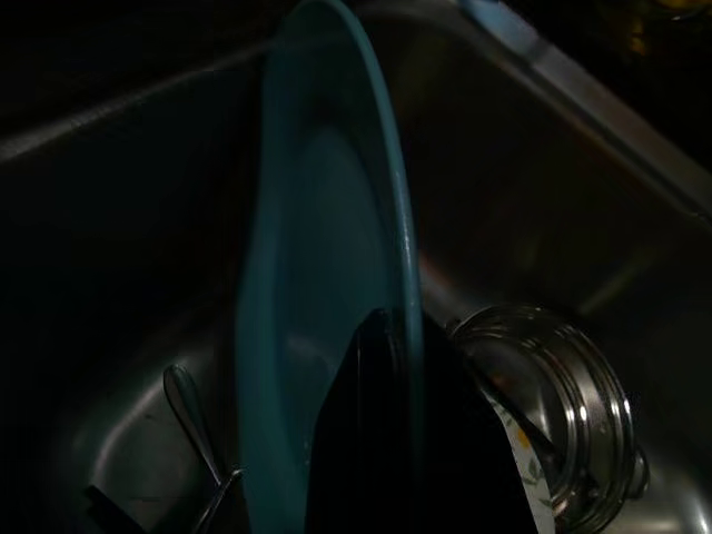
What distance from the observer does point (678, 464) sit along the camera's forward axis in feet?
1.140

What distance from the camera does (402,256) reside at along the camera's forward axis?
7.9cm

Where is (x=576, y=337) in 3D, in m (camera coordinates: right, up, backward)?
(0.169, -0.066, -0.337)

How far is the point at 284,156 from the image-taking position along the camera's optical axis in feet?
0.614

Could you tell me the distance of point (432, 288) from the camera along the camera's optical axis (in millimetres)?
377

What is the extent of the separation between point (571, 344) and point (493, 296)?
0.237 ft

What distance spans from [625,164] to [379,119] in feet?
0.791

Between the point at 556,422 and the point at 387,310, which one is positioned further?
the point at 556,422

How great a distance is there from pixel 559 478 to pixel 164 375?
0.284 meters

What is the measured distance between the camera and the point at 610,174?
0.273m

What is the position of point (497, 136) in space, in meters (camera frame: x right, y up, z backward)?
(0.092, 0.077, -0.289)

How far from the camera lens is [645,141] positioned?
0.869ft

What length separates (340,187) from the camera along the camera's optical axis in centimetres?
14.4

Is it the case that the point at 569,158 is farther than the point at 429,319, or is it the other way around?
the point at 569,158

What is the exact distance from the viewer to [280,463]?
182 mm

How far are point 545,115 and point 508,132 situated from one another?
0.079 feet

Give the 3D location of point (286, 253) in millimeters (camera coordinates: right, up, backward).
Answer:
(-32, 0, -196)

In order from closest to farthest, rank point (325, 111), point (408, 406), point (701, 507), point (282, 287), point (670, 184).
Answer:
point (408, 406) < point (325, 111) < point (282, 287) < point (670, 184) < point (701, 507)

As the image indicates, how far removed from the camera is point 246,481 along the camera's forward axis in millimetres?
207

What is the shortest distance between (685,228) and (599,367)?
117mm

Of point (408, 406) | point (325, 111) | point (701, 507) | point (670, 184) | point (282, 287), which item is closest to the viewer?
point (408, 406)

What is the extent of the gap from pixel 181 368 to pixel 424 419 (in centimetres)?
27.4

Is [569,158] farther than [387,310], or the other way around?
[569,158]
